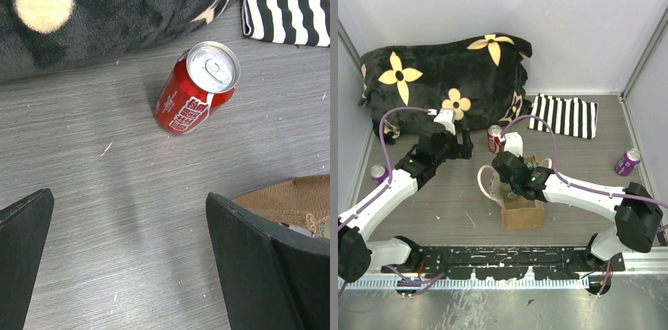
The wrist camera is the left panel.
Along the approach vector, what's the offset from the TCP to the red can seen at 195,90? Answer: Approximately 0.134 meters
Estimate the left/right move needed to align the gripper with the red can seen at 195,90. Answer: 0.060 meters to the right
